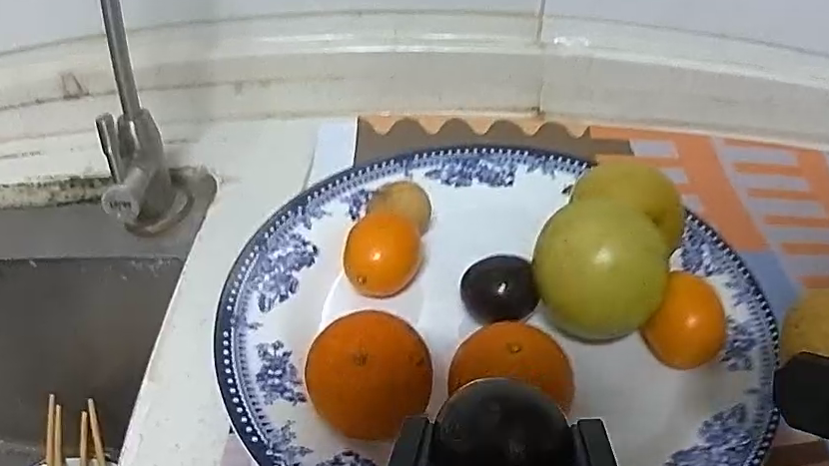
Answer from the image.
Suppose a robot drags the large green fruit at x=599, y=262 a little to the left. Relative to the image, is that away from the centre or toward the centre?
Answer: Toward the centre.
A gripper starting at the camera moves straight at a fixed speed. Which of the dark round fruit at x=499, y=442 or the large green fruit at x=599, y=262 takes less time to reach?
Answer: The dark round fruit.
